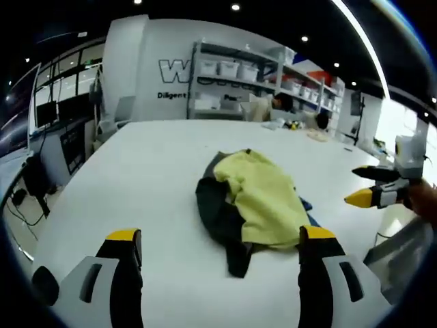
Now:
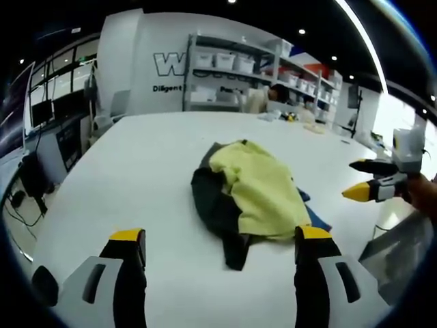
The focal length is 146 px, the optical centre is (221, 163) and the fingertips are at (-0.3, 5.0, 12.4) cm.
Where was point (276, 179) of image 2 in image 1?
[279, 188]
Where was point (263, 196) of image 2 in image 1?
[266, 205]
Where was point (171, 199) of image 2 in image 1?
[174, 207]
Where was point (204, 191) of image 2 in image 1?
[208, 200]
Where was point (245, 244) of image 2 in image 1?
[247, 253]
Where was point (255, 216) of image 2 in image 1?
[258, 225]
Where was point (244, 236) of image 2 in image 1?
[246, 244]
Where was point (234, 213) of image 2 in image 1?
[237, 222]
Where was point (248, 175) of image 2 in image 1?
[251, 185]
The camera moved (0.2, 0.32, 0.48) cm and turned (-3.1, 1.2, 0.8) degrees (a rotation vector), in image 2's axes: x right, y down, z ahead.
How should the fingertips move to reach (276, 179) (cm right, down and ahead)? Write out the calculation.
Same point in image 1: (279, 188)
Lens distortion: small
With the camera's turn undone = (279, 188) rotated by (3.1, -1.2, -0.8) degrees = (275, 179)
Disparity in x = 275 - 276 = -1 px, too small to triangulate
Depth ≈ 26.8 cm
Right of the camera ≈ 10.8 cm
Down from the camera ≈ 3.1 cm
From the fingertips = (right, down, depth) - fingertips = (10.8, 3.1, 26.8) - (-0.3, 5.0, 12.4) = (11.1, -1.9, 14.4) cm
Between the fingers? no
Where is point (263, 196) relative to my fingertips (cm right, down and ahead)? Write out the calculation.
Same point in image 1: (266, 205)
Lens distortion: small
With the camera's turn undone = (266, 205) rotated by (3.1, -1.2, -0.8) degrees = (263, 196)
Disparity in x = 263 - 263 = 0 px, too small to triangulate
Depth ≈ 22.3 cm
Right of the camera ≈ 6.7 cm
Down from the camera ≈ 5.3 cm
From the fingertips = (right, down, depth) - fingertips = (6.7, 5.3, 22.3) - (-0.3, 5.0, 12.4) = (7.0, 0.3, 9.9) cm
Between the fingers? no
